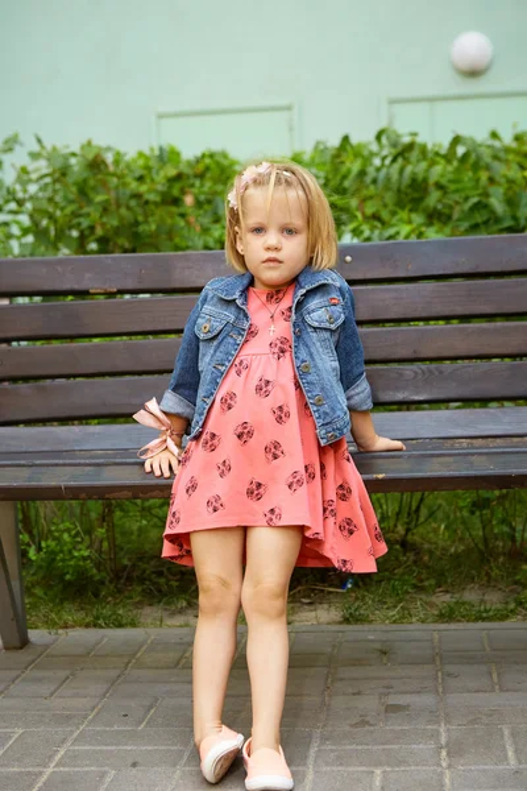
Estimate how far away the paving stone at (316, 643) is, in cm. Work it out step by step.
Opposite edges: (289, 641), (336, 638)
Real size ~ 13.7 cm
Size in the image = sqrt((336 - 289)**2 + (641 - 638)**2) = 47 px
Focal length ~ 1290 px
Distance from the camera = focal length * real size / size in the image = 1290 * 13.7 / 47 = 376.0 cm
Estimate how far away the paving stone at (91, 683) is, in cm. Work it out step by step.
Opposite edges: (55, 694), (119, 671)
Real size ~ 18.4 cm
Size in the image = sqrt((119 - 55)**2 + (694 - 671)**2) = 68 px
Distance from the camera = focal length * real size / size in the image = 1290 * 18.4 / 68 = 349.1 cm
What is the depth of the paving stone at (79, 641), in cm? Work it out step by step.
Opposite edges: (51, 643), (101, 642)
Real size ~ 15.0 cm
Size in the image = sqrt((101 - 51)**2 + (643 - 642)**2) = 50 px
Distance from the camera = focal length * real size / size in the image = 1290 * 15.0 / 50 = 387.0 cm
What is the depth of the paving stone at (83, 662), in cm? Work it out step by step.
Opposite edges: (39, 662), (127, 663)
Real size ~ 25.1 cm
Size in the image = sqrt((127 - 39)**2 + (663 - 662)**2) = 88 px
Distance from the camera = focal length * real size / size in the image = 1290 * 25.1 / 88 = 367.9 cm
